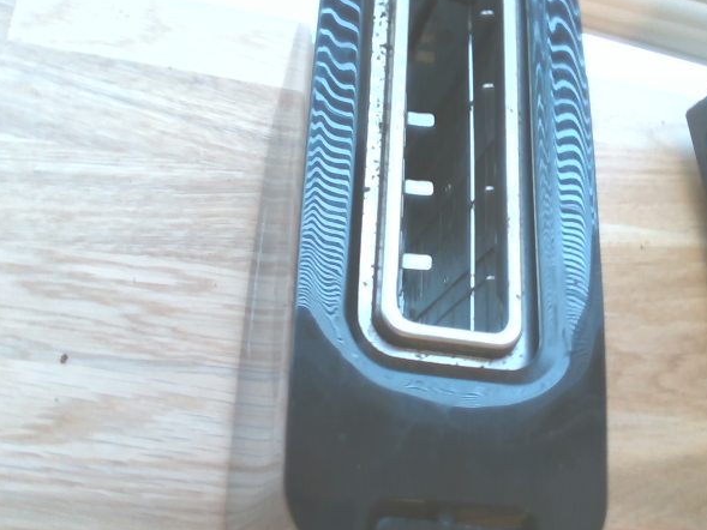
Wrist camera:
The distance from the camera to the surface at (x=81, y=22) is 35.0 centimeters.
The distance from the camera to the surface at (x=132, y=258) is 32.2 centimeters.
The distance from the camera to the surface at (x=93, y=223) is 32.2 centimeters.
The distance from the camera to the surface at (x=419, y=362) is 17.8 centimeters.
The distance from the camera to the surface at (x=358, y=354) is 17.5 centimeters.
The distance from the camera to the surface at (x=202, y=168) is 34.2 centimeters.
